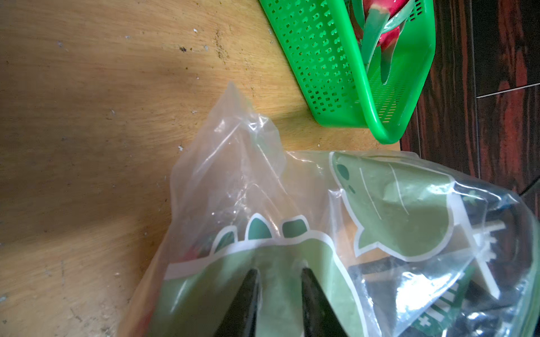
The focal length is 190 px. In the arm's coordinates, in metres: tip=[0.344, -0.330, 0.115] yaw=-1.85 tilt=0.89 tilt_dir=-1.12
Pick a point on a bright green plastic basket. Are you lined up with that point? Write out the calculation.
Bright green plastic basket: pixel (349, 100)
Where the gripper would land, going straight down: (202, 238)
Gap right in the image ≈ 0.121 m
Gap up in the image ≈ 0.127 m
Image right, in the arm's axes = (cos(yaw), sin(yaw)) = (cos(-1.85), sin(-1.85)) = (-0.276, -0.961)
Image up, in the arm's axes = (-sin(yaw), cos(yaw)) = (0.961, -0.276)
Move = gap right · image right + gap up · image up = 0.121 · (-0.276, -0.961) + 0.127 · (0.961, -0.276) = (0.089, -0.151) m
Goal = tip + move = (0.344, -0.330) + (0.089, -0.151) = (0.433, -0.481) m
Distance to move = √(0.089² + (-0.151)²) = 0.175 m
Lined up (within 0.02 m)? 0.175 ≥ 0.02, so no
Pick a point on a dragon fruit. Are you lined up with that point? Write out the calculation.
Dragon fruit: pixel (379, 24)
Where the gripper would land, going straight down: (202, 238)
Gap right in the image ≈ 0.217 m
Gap up in the image ≈ 0.262 m
Image right, in the arm's axes = (cos(yaw), sin(yaw)) = (cos(-1.85), sin(-1.85)) = (-0.276, -0.961)
Image up, in the arm's axes = (-sin(yaw), cos(yaw)) = (0.961, -0.276)
Move = gap right · image right + gap up · image up = 0.217 · (-0.276, -0.961) + 0.262 · (0.961, -0.276) = (0.192, -0.281) m
Goal = tip + move = (0.344, -0.330) + (0.192, -0.281) = (0.536, -0.611) m
Distance to move = √(0.192² + (-0.281)²) = 0.340 m
Lined up (within 0.02 m)? 0.340 ≥ 0.02, so no
